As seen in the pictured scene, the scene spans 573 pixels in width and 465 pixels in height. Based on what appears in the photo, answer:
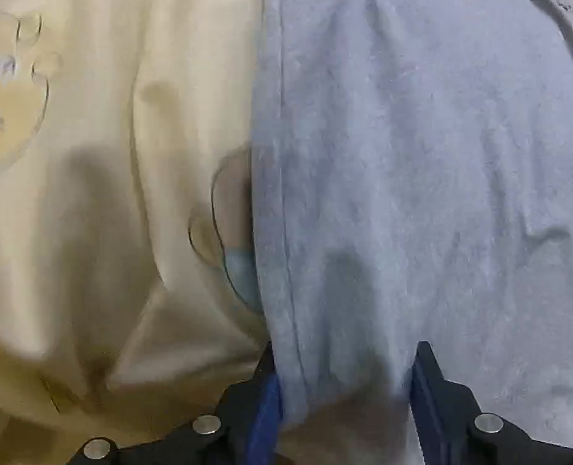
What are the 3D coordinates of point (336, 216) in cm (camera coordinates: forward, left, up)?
(12.0, -1.6, 0.5)

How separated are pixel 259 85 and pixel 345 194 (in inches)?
1.96

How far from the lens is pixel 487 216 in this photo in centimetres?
14.7

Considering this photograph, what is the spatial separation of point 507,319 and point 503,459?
4.13 inches

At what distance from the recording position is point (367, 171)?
4.87 inches

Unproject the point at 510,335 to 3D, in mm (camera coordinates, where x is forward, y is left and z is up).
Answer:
(145, -100, -47)

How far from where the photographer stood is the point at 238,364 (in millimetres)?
126

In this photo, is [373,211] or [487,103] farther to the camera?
[487,103]

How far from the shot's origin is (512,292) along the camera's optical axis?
0.149 m

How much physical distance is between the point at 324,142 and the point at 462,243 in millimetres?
69

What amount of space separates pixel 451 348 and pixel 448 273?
0.030 m

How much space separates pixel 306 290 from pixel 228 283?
25 mm

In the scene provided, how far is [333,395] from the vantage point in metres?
0.115

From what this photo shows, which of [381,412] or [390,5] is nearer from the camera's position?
[381,412]

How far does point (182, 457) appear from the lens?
6.9 centimetres

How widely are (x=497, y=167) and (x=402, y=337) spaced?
0.097 m

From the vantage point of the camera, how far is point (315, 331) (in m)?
0.115

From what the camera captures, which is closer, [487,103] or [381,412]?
[381,412]

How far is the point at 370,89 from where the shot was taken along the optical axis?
13.7 cm

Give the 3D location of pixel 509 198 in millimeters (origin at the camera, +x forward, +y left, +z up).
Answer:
(150, -100, 17)

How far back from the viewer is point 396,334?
0.361 feet
